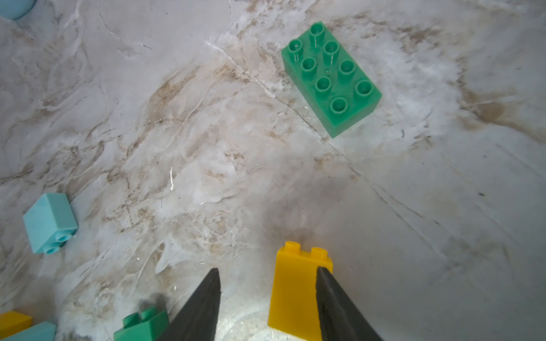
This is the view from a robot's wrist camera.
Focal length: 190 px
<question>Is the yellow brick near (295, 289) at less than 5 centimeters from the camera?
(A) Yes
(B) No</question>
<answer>(B) No</answer>
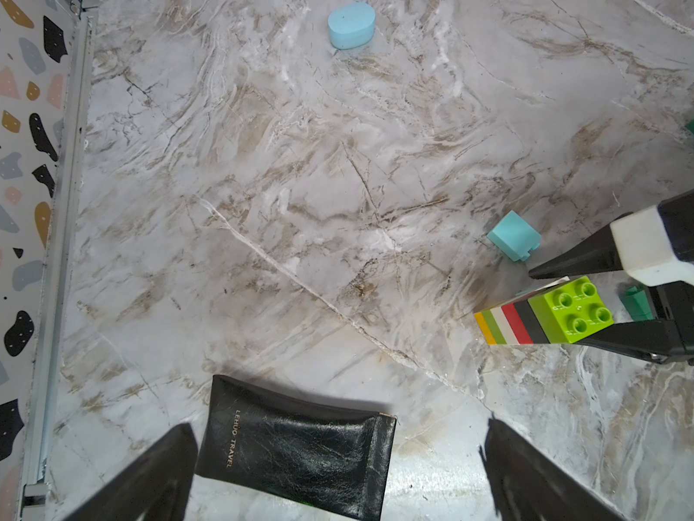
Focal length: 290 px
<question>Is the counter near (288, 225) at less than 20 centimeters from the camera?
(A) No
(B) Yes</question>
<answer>(A) No</answer>
